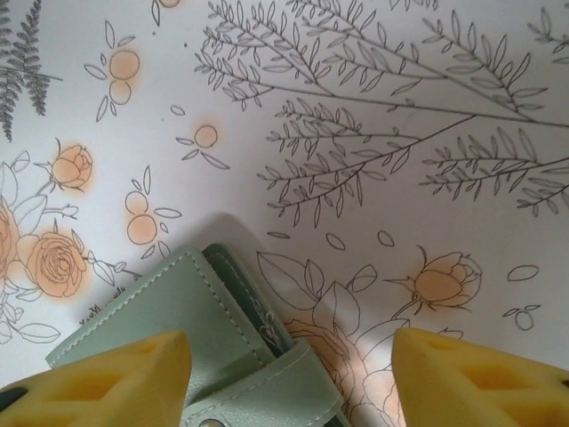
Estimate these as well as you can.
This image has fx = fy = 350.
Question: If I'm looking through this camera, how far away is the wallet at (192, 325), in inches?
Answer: 4.2

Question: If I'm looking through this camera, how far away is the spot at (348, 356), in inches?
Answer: 4.4

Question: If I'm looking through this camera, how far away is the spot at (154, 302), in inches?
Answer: 4.3

